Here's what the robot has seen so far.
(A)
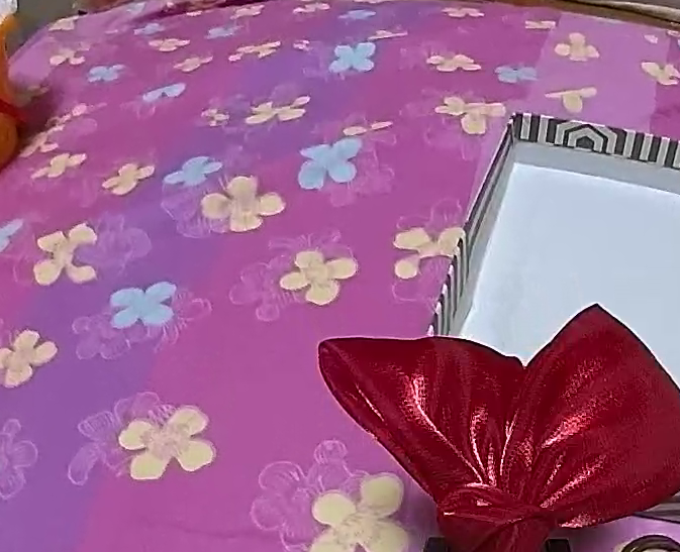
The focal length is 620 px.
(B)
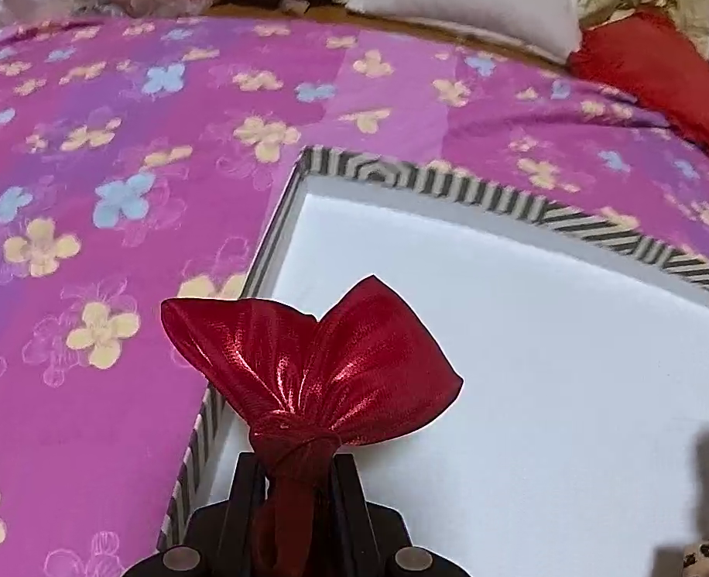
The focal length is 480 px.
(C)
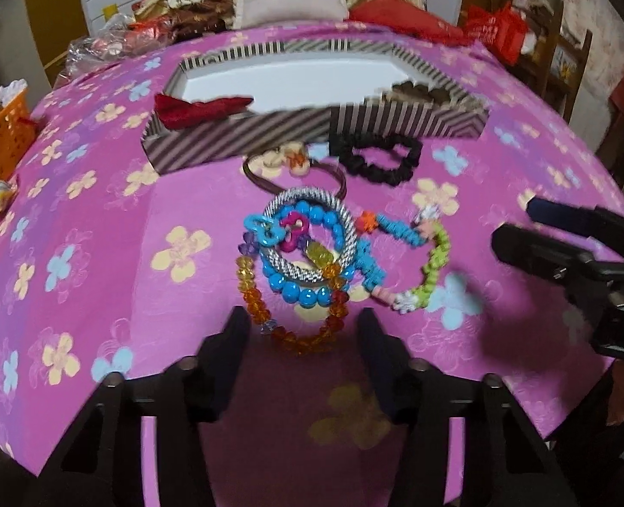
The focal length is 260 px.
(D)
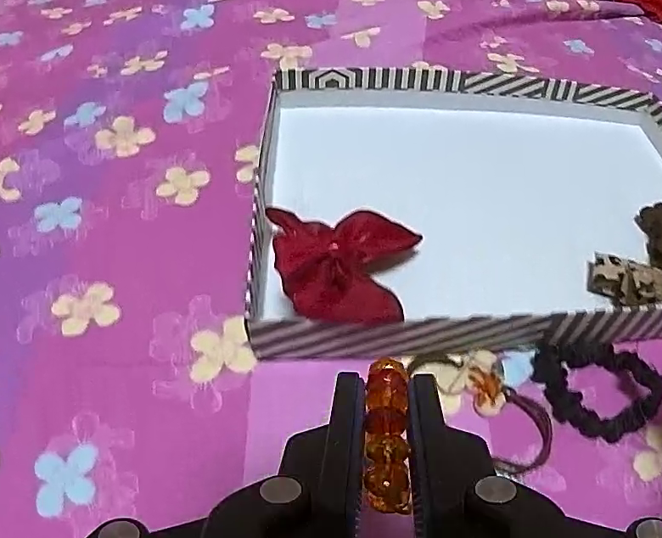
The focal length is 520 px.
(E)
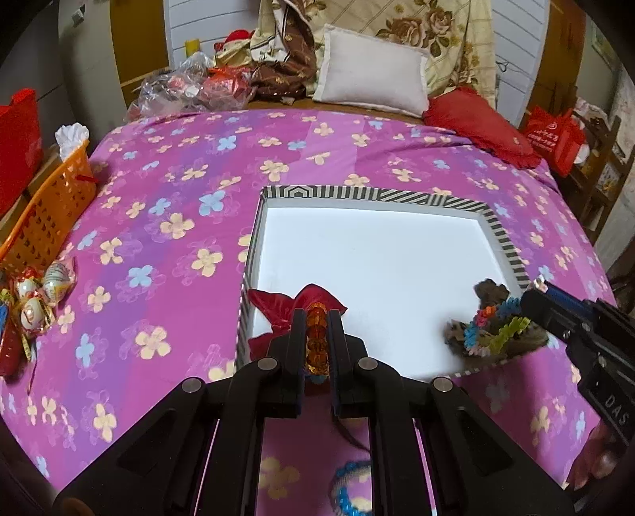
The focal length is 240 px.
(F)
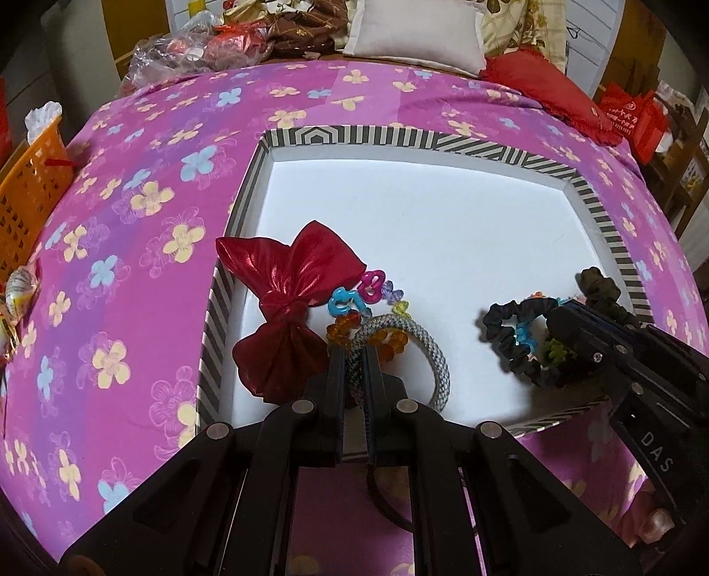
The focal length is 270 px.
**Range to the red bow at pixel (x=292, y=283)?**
Close to 144 millimeters.

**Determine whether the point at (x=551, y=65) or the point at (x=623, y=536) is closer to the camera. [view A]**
The point at (x=623, y=536), it seems.

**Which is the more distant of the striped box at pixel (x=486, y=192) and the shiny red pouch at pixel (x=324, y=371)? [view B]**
The striped box, by depth.

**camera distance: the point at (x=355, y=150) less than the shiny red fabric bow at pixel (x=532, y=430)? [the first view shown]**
No

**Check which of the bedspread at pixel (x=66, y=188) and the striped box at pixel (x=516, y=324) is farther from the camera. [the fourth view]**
the bedspread

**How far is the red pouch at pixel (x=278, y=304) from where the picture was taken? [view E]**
Close to 211 millimeters.

